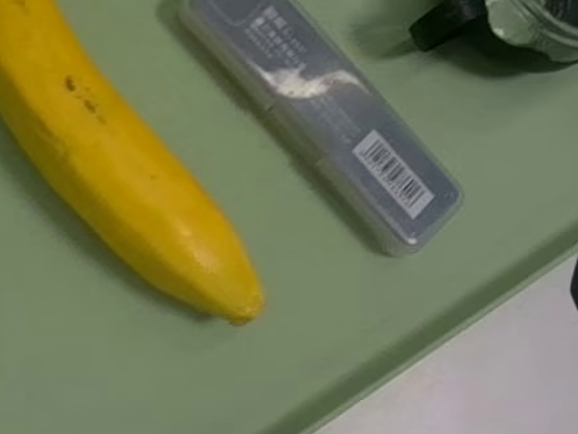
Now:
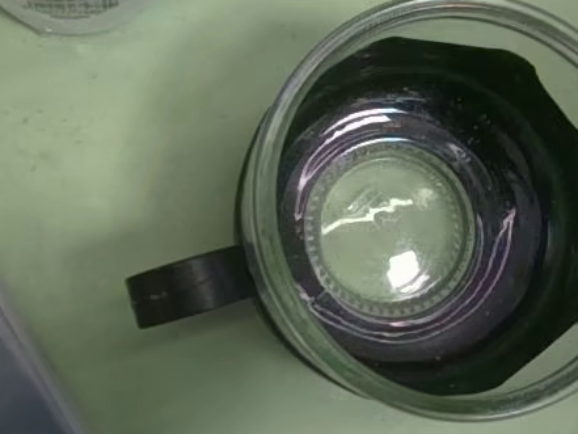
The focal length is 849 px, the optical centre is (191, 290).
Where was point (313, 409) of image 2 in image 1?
[495, 100]
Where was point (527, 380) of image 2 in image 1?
out of view
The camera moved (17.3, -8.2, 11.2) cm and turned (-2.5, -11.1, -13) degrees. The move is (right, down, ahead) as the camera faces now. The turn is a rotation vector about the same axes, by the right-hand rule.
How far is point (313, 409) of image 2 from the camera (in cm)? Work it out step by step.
In image 1: (495, 100)
Lens distortion: small
Without the rotation = (495, 100) rotated by (2.5, 11.1, 13) degrees = (745, 141)
Disparity in x = 745 - 313 = 432 px
Pixels from centre = 745 - 191 = 554 px
Depth = (focal length * move right - pixels from centre * move ahead) / disparity = (849 * 17.3 - 554 * 11.2) / 432 = (14687.7 - 6204.8) / 432 = 8482.9 / 432 = 19.6 cm
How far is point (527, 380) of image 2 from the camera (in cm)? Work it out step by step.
In image 1: out of view, so can't triangulate
Depth ~ 15.5 cm
